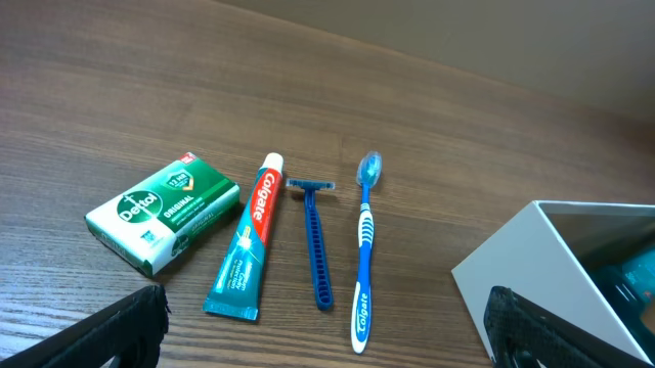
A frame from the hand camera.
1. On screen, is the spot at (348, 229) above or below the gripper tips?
above
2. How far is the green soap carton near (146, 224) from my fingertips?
6.5 in
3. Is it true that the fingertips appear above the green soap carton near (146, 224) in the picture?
no
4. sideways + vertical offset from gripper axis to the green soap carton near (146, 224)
left: 4.6 in and down: 1.8 in
